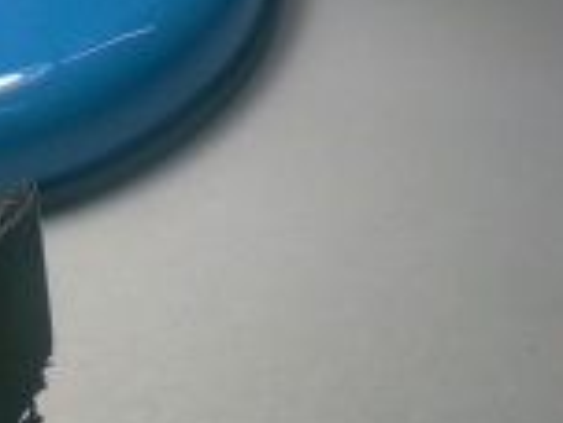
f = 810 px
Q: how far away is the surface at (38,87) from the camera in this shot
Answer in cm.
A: 14.5 cm
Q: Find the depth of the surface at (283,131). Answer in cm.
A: 16.6 cm
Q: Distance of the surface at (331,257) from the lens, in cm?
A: 14.8 cm
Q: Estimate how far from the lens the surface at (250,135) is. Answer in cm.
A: 16.5 cm
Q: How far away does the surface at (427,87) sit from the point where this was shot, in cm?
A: 17.2 cm
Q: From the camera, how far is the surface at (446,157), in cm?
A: 16.1 cm
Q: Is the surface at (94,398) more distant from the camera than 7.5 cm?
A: Yes
